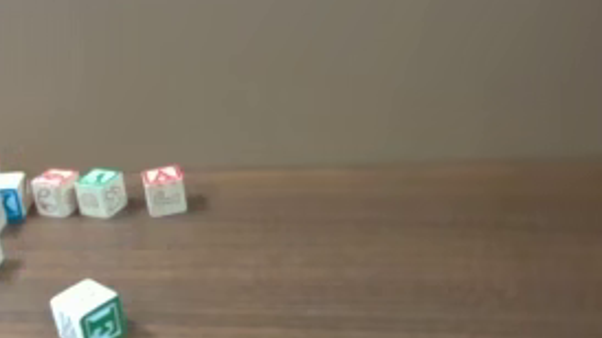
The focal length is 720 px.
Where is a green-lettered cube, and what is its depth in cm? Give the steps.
Location: (88, 312)
Opposite edges: (58, 332), (119, 302)
Apparent span = √((119 - 58)² + (332 - 302)²) = 68 px
True span ≈ 4.2 cm
Distance from the camera = focal length · true span / apparent span = 720 · 4.2 / 68 = 44.5 cm
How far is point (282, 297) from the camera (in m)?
0.45
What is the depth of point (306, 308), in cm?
44.1
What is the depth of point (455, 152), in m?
0.61
